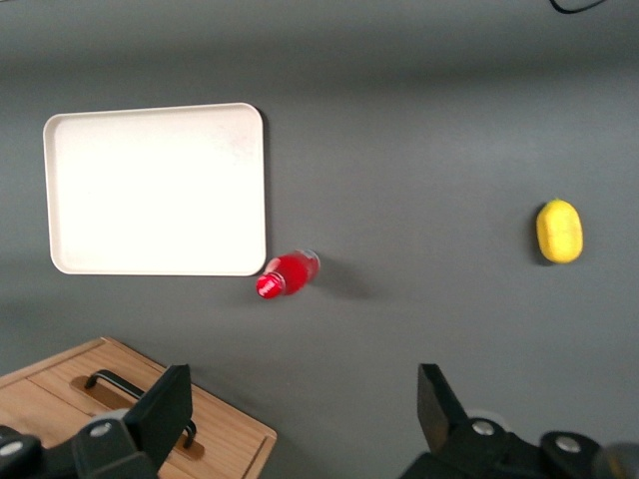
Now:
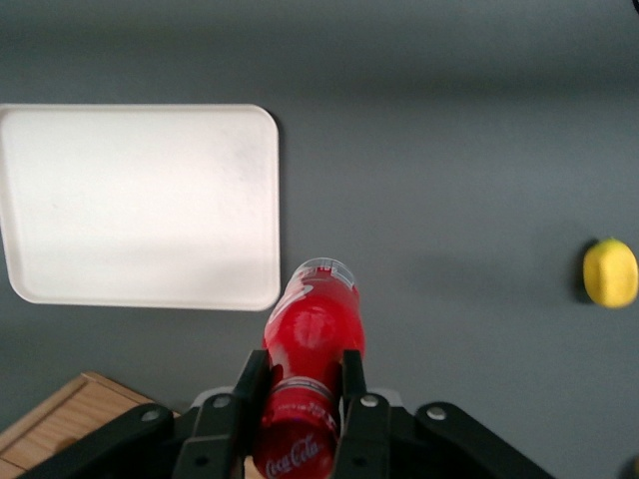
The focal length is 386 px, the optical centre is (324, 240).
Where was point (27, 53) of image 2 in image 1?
[77, 76]
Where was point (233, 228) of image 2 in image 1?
[227, 204]
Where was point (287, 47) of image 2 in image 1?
[269, 58]
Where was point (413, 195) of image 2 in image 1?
[377, 170]
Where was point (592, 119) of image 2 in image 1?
[528, 98]
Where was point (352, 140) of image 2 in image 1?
[324, 127]
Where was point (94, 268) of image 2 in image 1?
[116, 243]
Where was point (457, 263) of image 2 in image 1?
[420, 229]
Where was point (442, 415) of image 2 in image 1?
on the gripper
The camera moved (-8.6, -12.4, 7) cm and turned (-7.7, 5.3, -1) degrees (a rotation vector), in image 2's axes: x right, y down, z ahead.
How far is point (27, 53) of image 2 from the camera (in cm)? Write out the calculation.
Same point in image 1: (77, 76)
Lens distortion: small
Without the rotation = (77, 76) rotated by (7.7, -5.3, 1) degrees = (6, -10)
Disparity in y = -10 - 53 = -63 px
Pixels from centre = -10 - 240 = -250 px
Depth = (focal length * move down - pixels from centre * move ahead) / disparity = (386 * (-12.4) - (-250) * 7) / (-63) = (-4786.4 - (-1750)) / (-63) = -3036.4 / (-63) = 48.2 cm
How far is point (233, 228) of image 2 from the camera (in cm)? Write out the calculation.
Same point in image 1: (227, 204)
Lens distortion: small
Without the rotation = (227, 204) rotated by (7.7, -5.3, 1) degrees = (186, 147)
Disparity in y = 147 - 228 = -81 px
Pixels from centre = 147 - 240 = -93 px
Depth = (focal length * move down - pixels from centre * move ahead) / disparity = (386 * (-12.4) - (-93) * 7) / (-81) = (-4786.4 - (-651)) / (-81) = -4135.4 / (-81) = 51.1 cm
